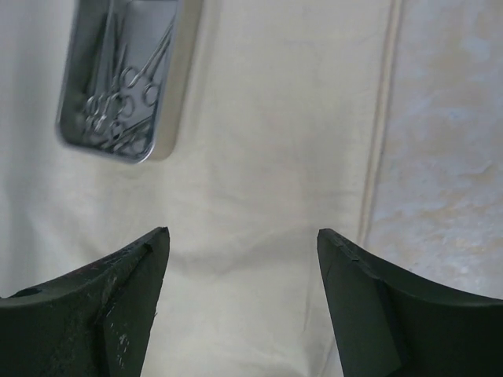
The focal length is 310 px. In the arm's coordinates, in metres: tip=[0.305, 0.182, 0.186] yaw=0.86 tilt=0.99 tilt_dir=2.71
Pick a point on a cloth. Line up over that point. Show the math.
Cloth: pixel (266, 168)
Where the gripper would land: (313, 221)
Offset right in the image: about -0.049 m
Offset up in the image: about 0.055 m
Image right, in the arm's axes = (cos(yaw), sin(yaw)) = (cos(0.86), sin(0.86)) = (0.652, 0.758)
Image up, in the arm's axes = (-sin(yaw), cos(yaw)) = (-0.758, 0.652)
Move = offset right * image right + offset up * image up = -0.049 * (0.652, 0.758) + 0.055 * (-0.758, 0.652) = (-0.074, -0.001) m
Goal = tip + move = (0.305, 0.182) + (-0.074, -0.001) = (0.231, 0.181) m
Distance to move = sqrt((-0.074)^2 + (-0.001)^2) = 0.074 m
Lined up to begin with (within 0.02 m)? 0.074 >= 0.02, so no
